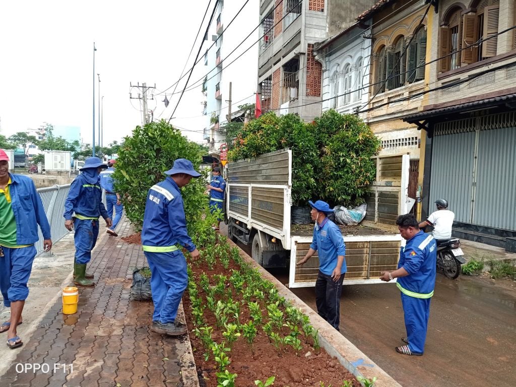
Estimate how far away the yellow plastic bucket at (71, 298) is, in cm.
415.6
